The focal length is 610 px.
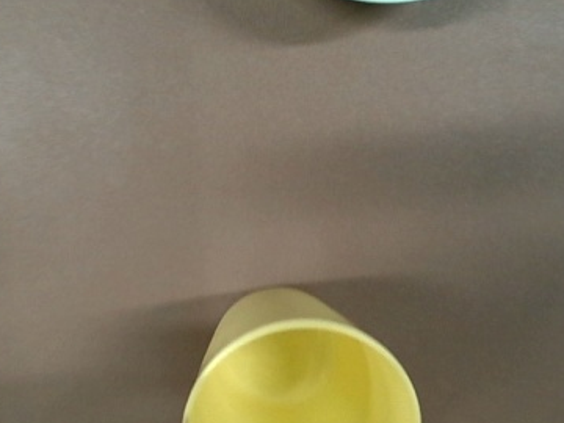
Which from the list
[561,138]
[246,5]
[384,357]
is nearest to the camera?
[384,357]

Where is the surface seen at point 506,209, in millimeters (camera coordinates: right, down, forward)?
(96, -1, 271)

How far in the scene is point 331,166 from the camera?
26.1 centimetres

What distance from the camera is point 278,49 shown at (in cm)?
25.2

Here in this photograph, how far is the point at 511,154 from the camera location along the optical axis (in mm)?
268

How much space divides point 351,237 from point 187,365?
93 mm

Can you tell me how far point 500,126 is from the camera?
26.6cm

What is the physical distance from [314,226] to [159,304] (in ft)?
0.248

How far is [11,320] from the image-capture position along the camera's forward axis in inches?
10.04

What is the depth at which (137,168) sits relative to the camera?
252 mm

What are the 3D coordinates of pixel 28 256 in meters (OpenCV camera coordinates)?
(-0.109, 0.019, 0.252)

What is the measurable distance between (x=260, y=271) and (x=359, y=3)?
0.385ft

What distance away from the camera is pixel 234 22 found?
0.818ft

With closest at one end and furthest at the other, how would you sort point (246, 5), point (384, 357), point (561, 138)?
point (384, 357), point (246, 5), point (561, 138)

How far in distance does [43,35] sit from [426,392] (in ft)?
0.744

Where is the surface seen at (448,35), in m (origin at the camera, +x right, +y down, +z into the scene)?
(0.068, -0.072, 0.259)

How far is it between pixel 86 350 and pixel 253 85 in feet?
0.444

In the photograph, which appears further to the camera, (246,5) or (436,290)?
(436,290)

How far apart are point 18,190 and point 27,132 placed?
0.025 m

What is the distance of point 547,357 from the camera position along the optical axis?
282mm

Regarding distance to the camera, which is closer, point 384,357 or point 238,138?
point 384,357

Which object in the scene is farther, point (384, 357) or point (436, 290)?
point (436, 290)

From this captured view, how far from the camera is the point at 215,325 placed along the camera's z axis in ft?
0.869
